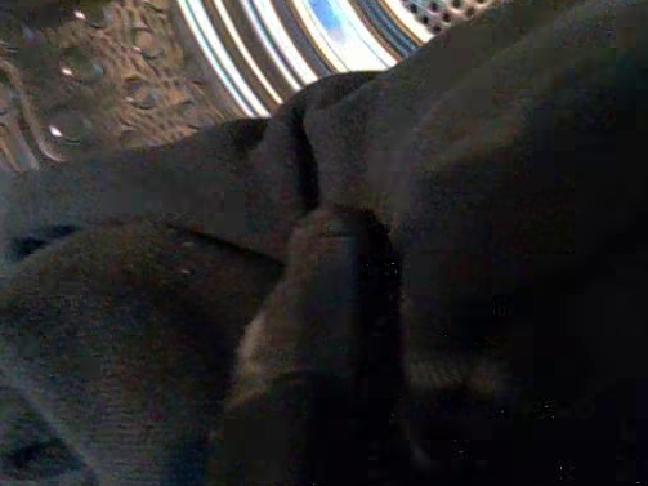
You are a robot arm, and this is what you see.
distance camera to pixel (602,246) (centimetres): 7.8
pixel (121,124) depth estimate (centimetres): 38.1
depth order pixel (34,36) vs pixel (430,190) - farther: pixel (34,36)
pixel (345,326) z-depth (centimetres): 6.9
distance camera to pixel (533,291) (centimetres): 7.4
